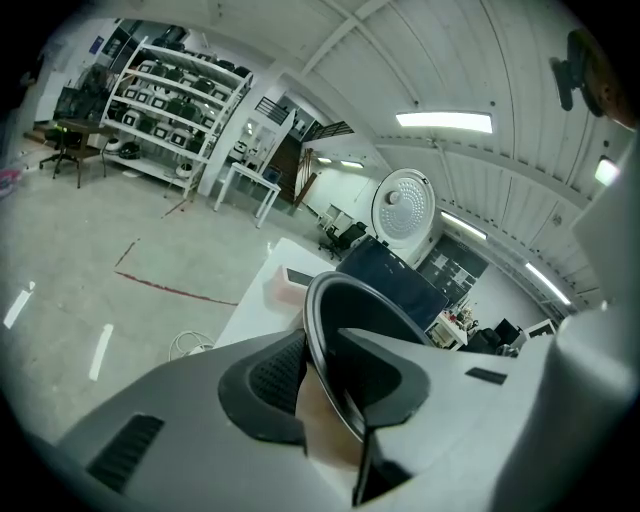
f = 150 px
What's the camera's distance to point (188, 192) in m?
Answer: Somewhere near 1.83 meters.
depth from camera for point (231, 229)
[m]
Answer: Its depth is about 1.87 meters.
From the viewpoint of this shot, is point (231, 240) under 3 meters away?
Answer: Yes
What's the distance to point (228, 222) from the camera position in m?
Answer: Depth: 1.95 meters.
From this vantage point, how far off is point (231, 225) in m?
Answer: It's 1.95 meters away.
